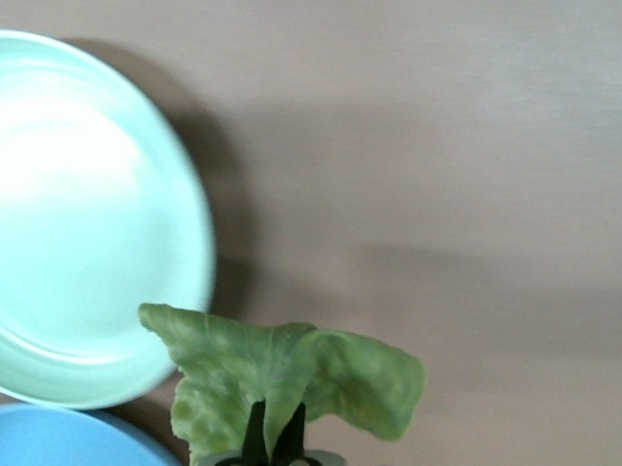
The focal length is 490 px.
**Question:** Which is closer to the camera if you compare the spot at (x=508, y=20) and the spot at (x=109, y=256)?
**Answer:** spot at (x=508, y=20)

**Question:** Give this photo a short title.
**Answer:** Gripper Holding a Lettuce Leaf

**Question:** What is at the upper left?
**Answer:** a mint green plate

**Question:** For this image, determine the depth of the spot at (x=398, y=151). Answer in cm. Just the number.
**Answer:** 22.7

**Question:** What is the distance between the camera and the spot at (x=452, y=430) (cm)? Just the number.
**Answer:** 25.6

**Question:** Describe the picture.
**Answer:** A dark gripper holds a green lettuce leaf above a brownish surface, with a mint green plate and part of a round blue object on the left.

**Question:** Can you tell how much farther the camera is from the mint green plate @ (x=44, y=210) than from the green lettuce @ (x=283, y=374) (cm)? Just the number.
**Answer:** 11.3

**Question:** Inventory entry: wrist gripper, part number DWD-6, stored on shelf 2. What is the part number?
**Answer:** The part number is DWD-6.

